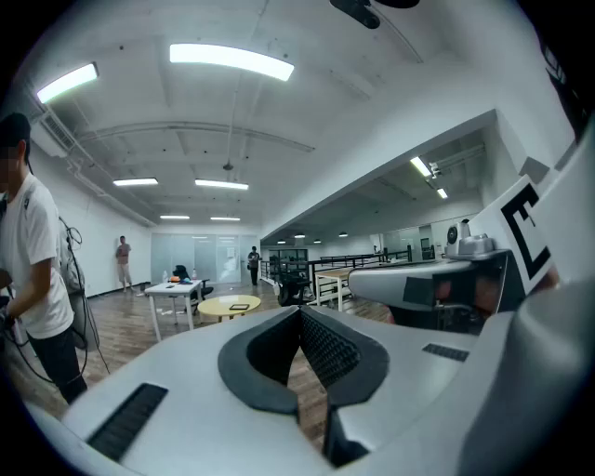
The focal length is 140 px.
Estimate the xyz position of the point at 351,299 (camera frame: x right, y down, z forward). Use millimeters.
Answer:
(1275, 1505, 3119)

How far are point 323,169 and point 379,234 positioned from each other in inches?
219.25

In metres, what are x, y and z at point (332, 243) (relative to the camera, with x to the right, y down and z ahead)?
(1.788, 0.289, 7.425)

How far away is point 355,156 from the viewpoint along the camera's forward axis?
72.70 inches

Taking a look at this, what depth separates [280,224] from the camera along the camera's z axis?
451.6cm

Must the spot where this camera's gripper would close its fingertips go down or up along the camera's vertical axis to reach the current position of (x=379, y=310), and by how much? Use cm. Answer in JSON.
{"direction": "down", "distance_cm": 133.9}

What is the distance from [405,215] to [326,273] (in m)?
5.759

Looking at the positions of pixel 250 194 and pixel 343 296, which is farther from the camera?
pixel 250 194

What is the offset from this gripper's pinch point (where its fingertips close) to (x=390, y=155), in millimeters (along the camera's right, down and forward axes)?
(1090, -1038, 1255)

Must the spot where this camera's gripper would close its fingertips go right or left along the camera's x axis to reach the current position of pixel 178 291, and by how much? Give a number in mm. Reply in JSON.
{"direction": "left", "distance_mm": 1491}

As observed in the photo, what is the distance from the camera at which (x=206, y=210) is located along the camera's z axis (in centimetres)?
613.3

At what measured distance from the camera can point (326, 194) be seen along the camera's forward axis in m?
2.472

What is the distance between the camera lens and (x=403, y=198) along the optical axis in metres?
5.627

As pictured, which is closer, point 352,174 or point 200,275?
point 352,174

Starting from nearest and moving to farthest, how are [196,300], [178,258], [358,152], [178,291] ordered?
1. [178,291]
2. [358,152]
3. [196,300]
4. [178,258]

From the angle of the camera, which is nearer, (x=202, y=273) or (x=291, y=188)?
(x=291, y=188)

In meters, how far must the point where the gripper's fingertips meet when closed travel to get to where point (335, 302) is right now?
3.482

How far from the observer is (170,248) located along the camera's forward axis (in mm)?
5116

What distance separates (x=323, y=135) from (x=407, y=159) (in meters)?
1.806

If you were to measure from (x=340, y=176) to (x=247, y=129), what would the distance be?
1.888m

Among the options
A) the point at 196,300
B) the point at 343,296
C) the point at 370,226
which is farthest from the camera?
the point at 370,226

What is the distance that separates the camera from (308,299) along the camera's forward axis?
2089mm

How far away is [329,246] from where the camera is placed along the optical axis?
24.357 ft

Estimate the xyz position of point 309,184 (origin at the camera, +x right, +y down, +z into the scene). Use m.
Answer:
(0.222, -1.185, 2.998)

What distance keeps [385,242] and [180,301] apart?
9278 mm

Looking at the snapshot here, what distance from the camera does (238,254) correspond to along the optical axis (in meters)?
6.581

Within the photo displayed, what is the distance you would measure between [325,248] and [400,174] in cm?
490.7
